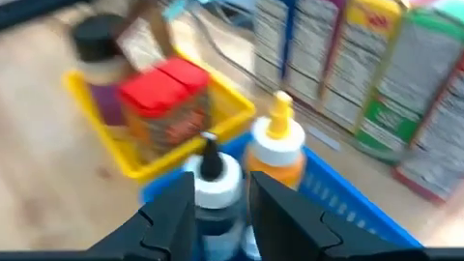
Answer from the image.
Where is the black-capped bottle located at <215, 189> relative to my fingertips, in my own frame? Report lengths in millimeters. A rough figure will do. -> 3 to the left, 21 down and 36 forward
Current distance from fingertips to the orange-topped bottle located at <278, 146>? Report lengths in millimeters. A rough figure will do. -> 67
Looking down the gripper's axis, how far ahead of the tips is the red block located at <166, 93>? Report lengths in millimeters. A rough figure will do. -> 125
